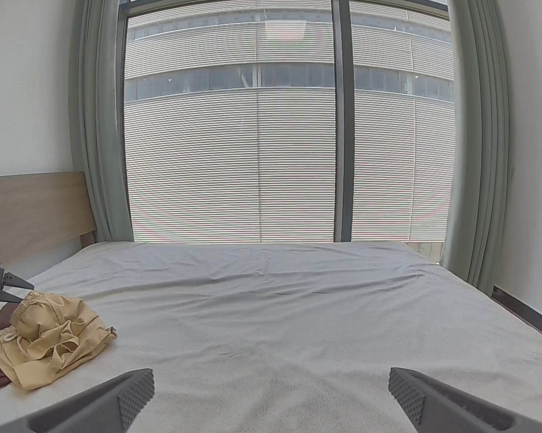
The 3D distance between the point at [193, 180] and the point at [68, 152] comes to 2.8 ft.
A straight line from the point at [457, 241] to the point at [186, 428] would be 5.5 ft long.
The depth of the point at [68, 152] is 4.5 ft.
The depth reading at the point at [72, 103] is 4.4 ft.
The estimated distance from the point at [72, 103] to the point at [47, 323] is 5.0 ft.
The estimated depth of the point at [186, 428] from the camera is 1.0 ft.
